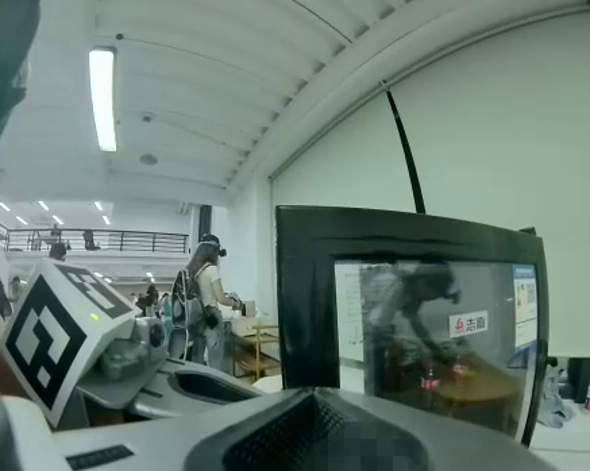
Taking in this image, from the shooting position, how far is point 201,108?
6.402 feet

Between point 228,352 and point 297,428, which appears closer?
point 297,428

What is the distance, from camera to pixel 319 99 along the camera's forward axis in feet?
5.589

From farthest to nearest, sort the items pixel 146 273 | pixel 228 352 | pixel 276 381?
pixel 146 273
pixel 228 352
pixel 276 381

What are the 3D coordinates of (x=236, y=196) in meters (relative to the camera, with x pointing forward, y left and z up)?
(3.083, 0.861, 0.596)

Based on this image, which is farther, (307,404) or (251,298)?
(251,298)

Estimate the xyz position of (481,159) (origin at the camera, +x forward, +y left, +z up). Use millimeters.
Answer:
(843, -962, 466)

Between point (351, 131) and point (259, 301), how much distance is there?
1893 millimetres

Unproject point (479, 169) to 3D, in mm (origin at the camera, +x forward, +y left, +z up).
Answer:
(847, -953, 411)

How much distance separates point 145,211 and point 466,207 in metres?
7.044

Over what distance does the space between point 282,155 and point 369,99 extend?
1.101m

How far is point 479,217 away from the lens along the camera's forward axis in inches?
32.30

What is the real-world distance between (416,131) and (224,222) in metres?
2.998

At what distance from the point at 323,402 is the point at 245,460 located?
0.159 feet

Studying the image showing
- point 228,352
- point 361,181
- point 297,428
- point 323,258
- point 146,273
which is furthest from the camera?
point 146,273

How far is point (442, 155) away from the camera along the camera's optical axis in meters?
1.037

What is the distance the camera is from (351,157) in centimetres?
161.1

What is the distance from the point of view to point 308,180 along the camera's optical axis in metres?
2.033

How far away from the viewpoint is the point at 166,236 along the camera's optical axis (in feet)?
18.802

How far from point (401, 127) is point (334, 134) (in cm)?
68.0

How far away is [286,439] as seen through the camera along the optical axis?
64mm

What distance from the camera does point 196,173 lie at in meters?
2.924

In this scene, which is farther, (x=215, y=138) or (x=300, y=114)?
(x=215, y=138)
